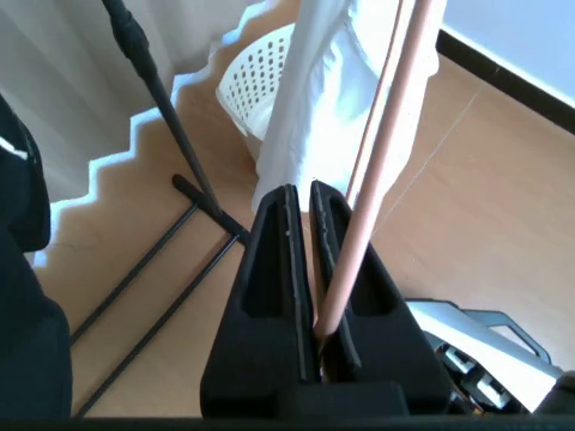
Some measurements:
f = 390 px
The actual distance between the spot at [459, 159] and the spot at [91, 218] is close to 1.20 meters.
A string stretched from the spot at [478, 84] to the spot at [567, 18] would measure 0.31 meters.
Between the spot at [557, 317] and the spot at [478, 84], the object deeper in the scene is the spot at [478, 84].
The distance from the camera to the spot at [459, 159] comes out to 1.30 meters.
